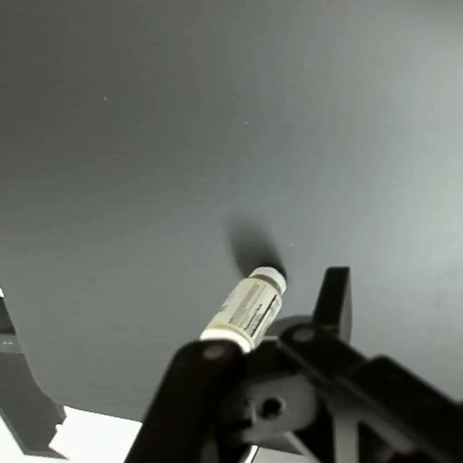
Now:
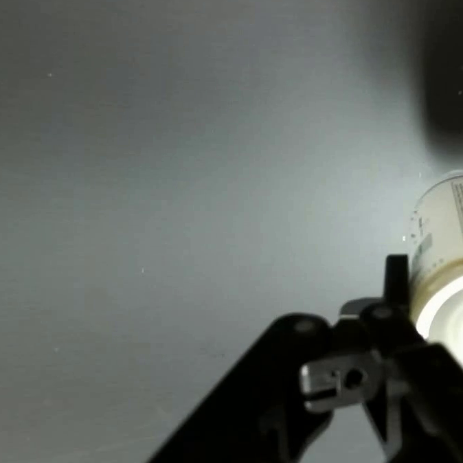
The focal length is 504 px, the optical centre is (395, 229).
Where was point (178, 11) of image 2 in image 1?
[333, 83]
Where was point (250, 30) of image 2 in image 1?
[376, 95]
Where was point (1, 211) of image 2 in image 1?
[205, 201]
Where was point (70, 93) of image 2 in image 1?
[259, 130]
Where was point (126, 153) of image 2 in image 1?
[290, 168]
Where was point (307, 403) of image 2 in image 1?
on the gripper
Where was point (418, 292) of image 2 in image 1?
moved
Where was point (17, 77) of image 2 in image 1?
[228, 120]
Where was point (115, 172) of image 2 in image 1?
[281, 179]
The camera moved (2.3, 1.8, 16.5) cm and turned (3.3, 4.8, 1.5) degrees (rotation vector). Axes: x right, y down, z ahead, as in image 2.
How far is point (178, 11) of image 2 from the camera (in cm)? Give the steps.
Match in image 1: (333, 83)
Lens distortion: small
With the camera's turn undone = (333, 83) rotated by (-3.3, -4.8, -1.5) degrees = (287, 114)
Disparity in x = 287 - 178 = 109 px
Pixels from centre = 287 - 395 = -108 px
Depth = (focal length * move right - pixels from centre * move ahead) / disparity = (504 * 2.3 - (-108) * 16.5) / 109 = (1159.2 - (-1782)) / 109 = 2941.2 / 109 = 27.0 cm
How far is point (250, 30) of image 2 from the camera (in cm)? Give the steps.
Match in image 1: (376, 95)
Lens distortion: small
With the camera's turn undone = (376, 95) rotated by (-3.3, -4.8, -1.5) degrees = (331, 126)
Disparity in y = 126 - 30 = 96 px
Pixels from centre = 126 - 229 = -103 px
Depth = (focal length * move down - pixels from centre * move ahead) / disparity = (504 * 1.8 - (-103) * 16.5) / 96 = (907.2 - (-1699.5)) / 96 = 2606.7 / 96 = 27.2 cm
